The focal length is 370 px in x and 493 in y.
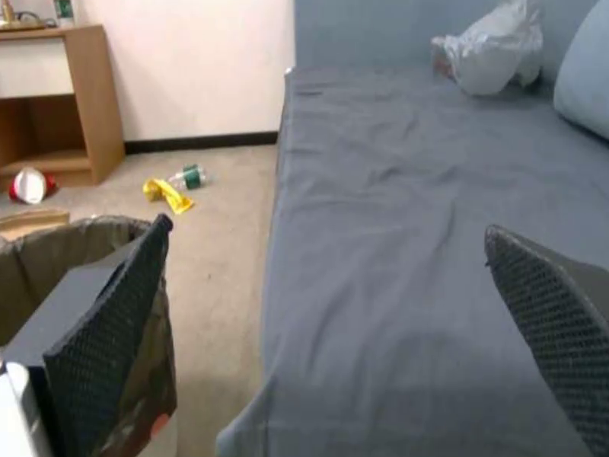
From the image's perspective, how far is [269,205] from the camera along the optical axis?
1.258 m

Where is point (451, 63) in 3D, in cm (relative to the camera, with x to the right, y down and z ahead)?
(39.2, -32.9, 99.8)

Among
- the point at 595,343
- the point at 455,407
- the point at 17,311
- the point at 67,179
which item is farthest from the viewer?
the point at 67,179

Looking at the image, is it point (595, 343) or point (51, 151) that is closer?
point (595, 343)

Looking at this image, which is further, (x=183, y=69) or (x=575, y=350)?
(x=183, y=69)

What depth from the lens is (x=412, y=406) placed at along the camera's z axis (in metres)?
0.280

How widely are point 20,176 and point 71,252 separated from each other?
40.24 inches

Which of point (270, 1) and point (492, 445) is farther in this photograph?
point (270, 1)

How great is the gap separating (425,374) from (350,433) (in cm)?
6.7

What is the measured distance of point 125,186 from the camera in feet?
4.642

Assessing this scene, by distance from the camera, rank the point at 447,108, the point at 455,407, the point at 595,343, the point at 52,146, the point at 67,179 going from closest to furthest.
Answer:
1. the point at 595,343
2. the point at 455,407
3. the point at 447,108
4. the point at 67,179
5. the point at 52,146

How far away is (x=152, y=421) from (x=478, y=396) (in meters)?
0.373

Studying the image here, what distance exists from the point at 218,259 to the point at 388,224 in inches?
26.26

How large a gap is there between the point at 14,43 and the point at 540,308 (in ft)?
5.244

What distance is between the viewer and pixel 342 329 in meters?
0.302

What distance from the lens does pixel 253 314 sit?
0.833 metres

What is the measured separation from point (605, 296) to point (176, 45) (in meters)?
1.710

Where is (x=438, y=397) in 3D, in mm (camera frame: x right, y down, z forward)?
(102, 97, 280)

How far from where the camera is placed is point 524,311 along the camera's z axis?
10.4 cm

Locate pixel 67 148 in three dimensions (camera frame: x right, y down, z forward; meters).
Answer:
(-1.030, -0.262, 1.604)

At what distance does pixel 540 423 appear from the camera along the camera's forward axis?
282mm

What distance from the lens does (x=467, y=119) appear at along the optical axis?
2.489ft

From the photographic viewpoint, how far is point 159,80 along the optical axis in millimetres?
1617
